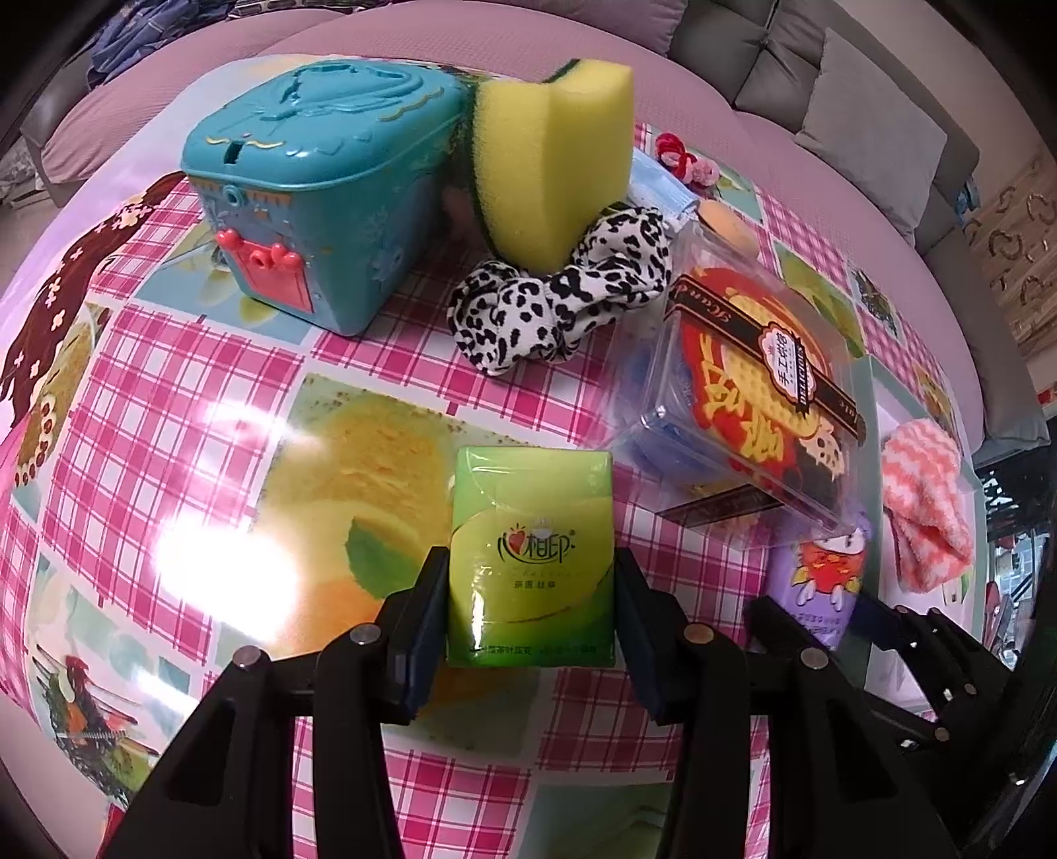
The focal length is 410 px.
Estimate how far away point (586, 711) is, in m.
0.125
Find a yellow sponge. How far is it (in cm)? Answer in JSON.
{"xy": [549, 166], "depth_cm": 10.1}
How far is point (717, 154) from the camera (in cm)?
32.8
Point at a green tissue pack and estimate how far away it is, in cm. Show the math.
Position in the image: (532, 562)
Endpoints: (450, 555), (613, 558)
Size in the image = √((613 - 450)² + (558 - 555)²) = 163 px
Actual size ≈ 4.5 cm
Depth = focal length · actual size / size in the image = 410 · 4.5 / 163 = 11.3 cm
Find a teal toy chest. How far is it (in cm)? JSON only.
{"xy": [318, 199], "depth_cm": 7.5}
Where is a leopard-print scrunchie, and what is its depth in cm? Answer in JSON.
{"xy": [562, 298], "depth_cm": 11.7}
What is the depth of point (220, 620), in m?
0.103
